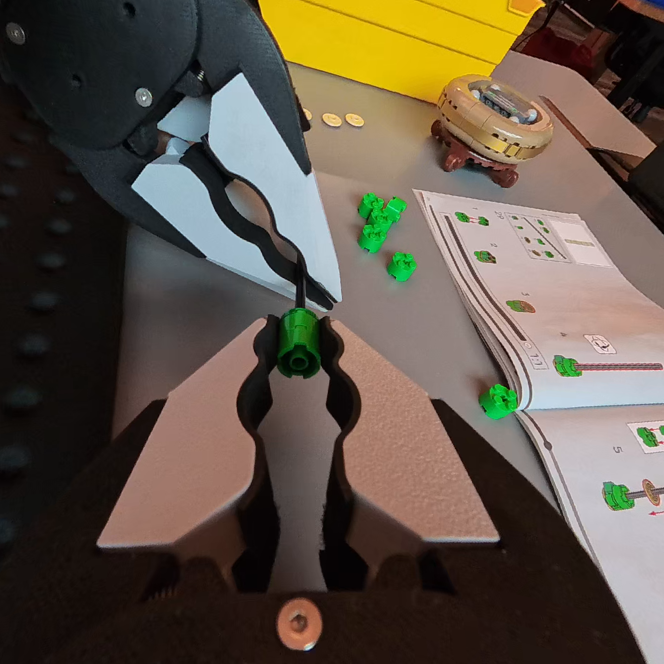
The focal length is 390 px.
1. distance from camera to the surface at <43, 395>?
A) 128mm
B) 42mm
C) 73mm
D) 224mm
A) 128mm
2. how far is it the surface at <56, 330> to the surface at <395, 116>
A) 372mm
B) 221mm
A) 372mm
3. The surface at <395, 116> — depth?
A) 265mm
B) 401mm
B) 401mm
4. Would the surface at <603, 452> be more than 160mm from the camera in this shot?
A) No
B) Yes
B) Yes
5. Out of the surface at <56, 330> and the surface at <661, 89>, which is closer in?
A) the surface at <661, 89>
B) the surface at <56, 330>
B) the surface at <56, 330>
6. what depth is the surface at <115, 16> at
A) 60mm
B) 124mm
B) 124mm
